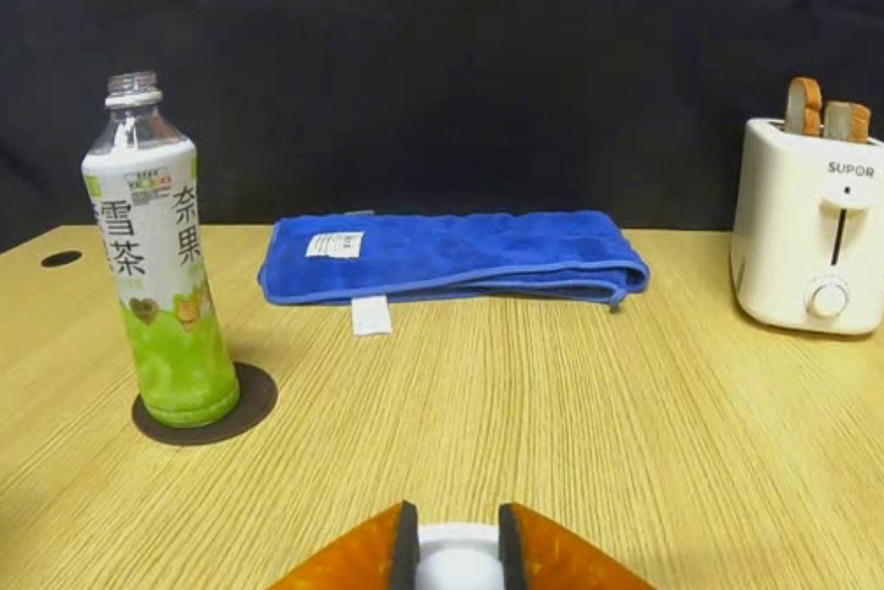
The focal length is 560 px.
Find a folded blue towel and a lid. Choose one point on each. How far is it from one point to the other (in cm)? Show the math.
Folded blue towel: at (446, 256), depth ≈ 52.4 cm
Lid: at (458, 582), depth ≈ 11.7 cm
Offset across the image ≈ 10.0 cm
Depth offset = 52.4 − 11.7 = 40.7 cm
Total distance = √(offset across the image² + depth offset²) = √(10.0² + 40.7²) = 41.9 cm
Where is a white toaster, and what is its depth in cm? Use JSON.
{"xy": [821, 222], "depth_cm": 34.9}
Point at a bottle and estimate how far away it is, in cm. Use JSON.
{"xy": [161, 252], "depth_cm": 26.7}
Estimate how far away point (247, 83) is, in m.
0.60
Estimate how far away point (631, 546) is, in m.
0.21
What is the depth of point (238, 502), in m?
0.24
